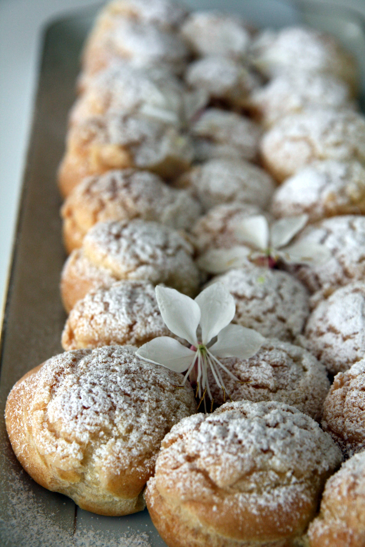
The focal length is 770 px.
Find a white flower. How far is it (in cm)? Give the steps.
Position in the image: (265, 245)
Endpoints: (198, 259), (326, 247)
Size in pixels = sqrt((326 - 198)^2 + (259 - 247)^2) = 129 px
Actual size ≈ 5.0 cm
Distance from the camera = focal length * actual size / size in pixels = 770 * 5.0 / 129 = 29.8 cm
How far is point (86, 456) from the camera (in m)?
0.225
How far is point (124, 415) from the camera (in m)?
0.227
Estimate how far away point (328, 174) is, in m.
0.323
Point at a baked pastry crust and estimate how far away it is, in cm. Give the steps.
Position in the image: (96, 424)
Endpoints: (15, 450), (192, 393)
Size in pixels = sqrt((192 - 15)^2 + (450 - 393)^2) = 186 px
Actual size ≈ 5.6 cm
Distance from the camera = focal length * actual size / size in pixels = 770 * 5.6 / 186 = 23.2 cm
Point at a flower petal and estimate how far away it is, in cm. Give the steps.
Position in the image: (167, 353)
Endpoints: (139, 347), (192, 359)
Size in pixels = sqrt((192 - 139)^2 + (359 - 347)^2) = 54 px
Actual size ≈ 1.7 cm
Distance from the camera = focal length * actual size / size in pixels = 770 * 1.7 / 54 = 24.2 cm
